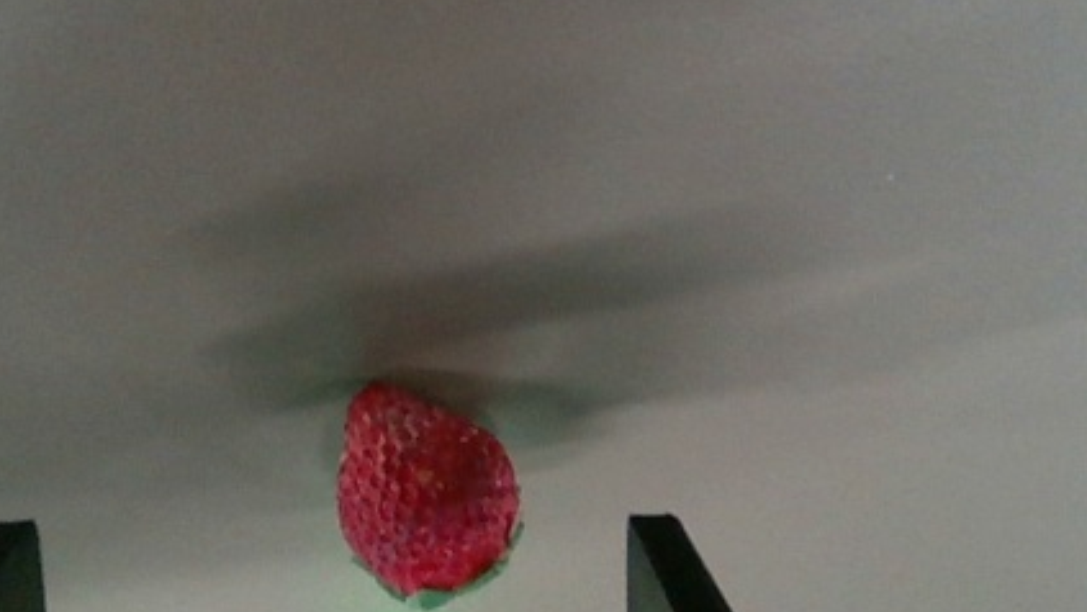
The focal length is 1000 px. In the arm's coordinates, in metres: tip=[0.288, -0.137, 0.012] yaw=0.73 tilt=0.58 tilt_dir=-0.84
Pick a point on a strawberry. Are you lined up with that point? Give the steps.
Strawberry: at (430, 489)
Going straight down, the gripper lands at: (337, 512)
Offset right in the image ≈ 0.016 m
Offset up in the image ≈ 0.013 m
Image right, in the arm's axes = (cos(yaw), sin(yaw)) = (cos(0.73), sin(0.73)) = (0.745, 0.667)
Image up, in the arm's axes = (-sin(yaw), cos(yaw)) = (-0.667, 0.745)
Move = offset right × image right + offset up × image up = 0.016 × (0.745, 0.667) + 0.013 × (-0.667, 0.745) = (0.003, 0.020) m
Target = tip + move = (0.288, -0.137) + (0.003, 0.020) = (0.291, -0.117) m
Distance to move = √(0.003² + 0.020²) = 0.02022 m
Lined up (within 0.02 m)? 0.02022 ≥ 0.02, so no
